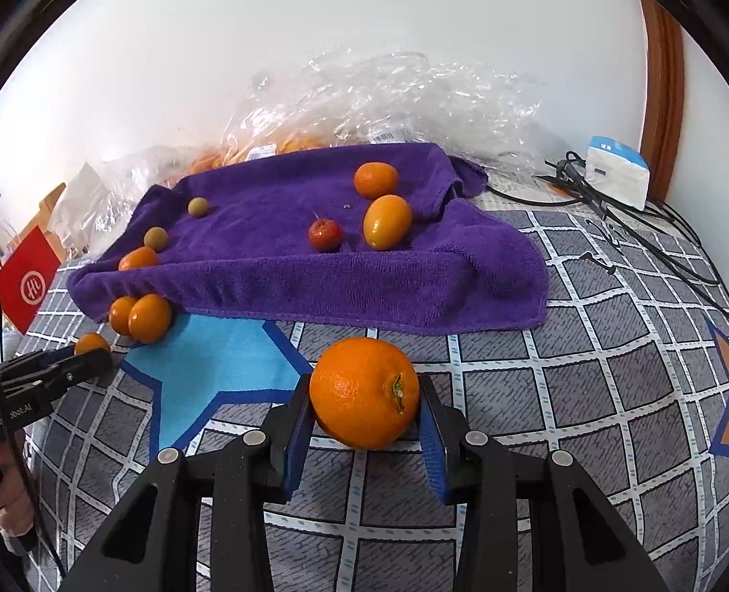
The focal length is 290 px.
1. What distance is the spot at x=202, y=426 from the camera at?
Roughly 124 mm from the viewpoint.
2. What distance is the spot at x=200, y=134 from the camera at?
Roughly 435 mm from the viewpoint.
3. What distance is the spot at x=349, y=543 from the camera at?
Roughly 81 mm from the viewpoint.
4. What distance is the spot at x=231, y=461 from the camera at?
Roughly 63 mm from the viewpoint.
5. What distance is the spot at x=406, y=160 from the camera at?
Roughly 277 mm from the viewpoint.
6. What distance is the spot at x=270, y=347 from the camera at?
Roughly 157 mm from the viewpoint.
